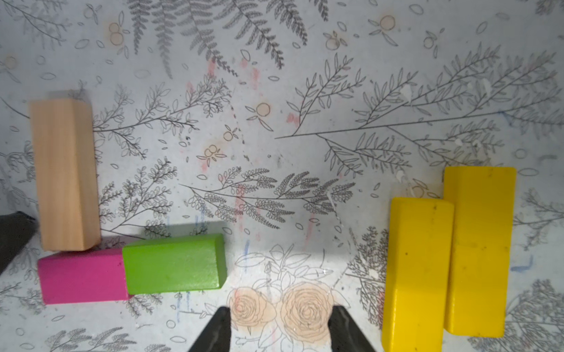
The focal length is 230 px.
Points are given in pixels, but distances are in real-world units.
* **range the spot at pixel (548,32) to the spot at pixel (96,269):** 12 inches
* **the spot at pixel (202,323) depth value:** 6 inches
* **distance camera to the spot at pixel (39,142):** 6 inches
